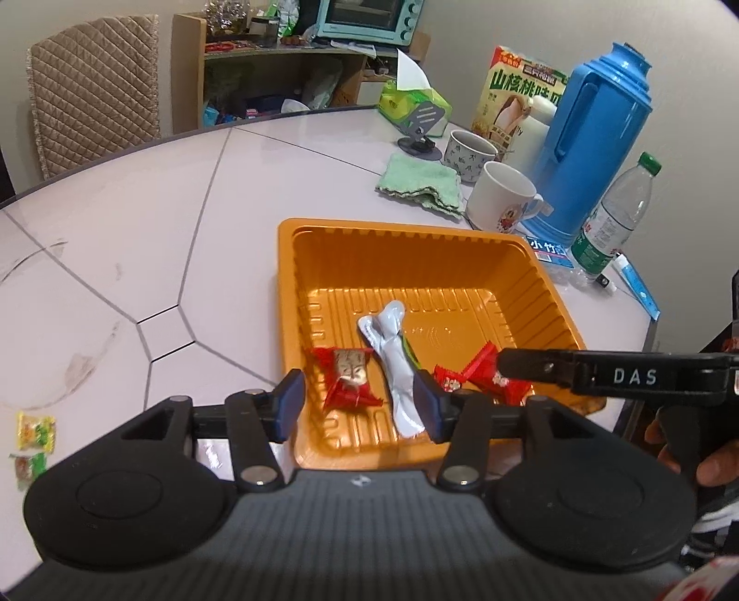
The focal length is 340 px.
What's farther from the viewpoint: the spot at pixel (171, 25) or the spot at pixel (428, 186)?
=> the spot at pixel (171, 25)
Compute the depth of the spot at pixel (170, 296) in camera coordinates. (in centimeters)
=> 29.2 centimeters
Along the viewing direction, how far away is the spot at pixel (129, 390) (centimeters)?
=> 22.6 centimeters
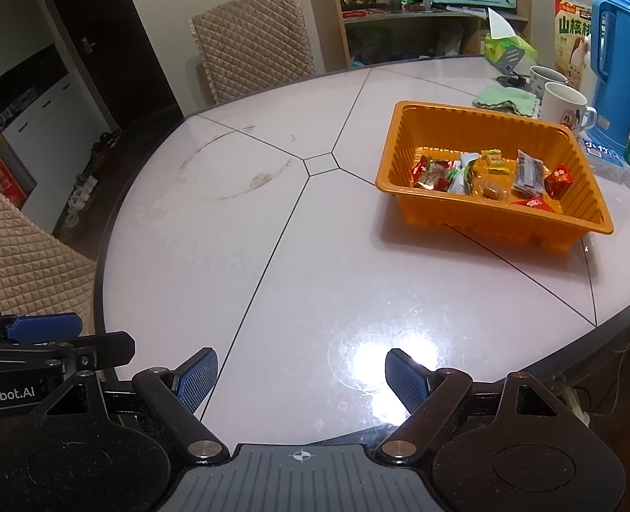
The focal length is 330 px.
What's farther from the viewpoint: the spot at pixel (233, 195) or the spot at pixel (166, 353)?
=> the spot at pixel (233, 195)
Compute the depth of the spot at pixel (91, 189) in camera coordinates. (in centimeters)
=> 203.3 centimeters
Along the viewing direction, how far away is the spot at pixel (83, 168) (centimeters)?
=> 219.3 centimeters
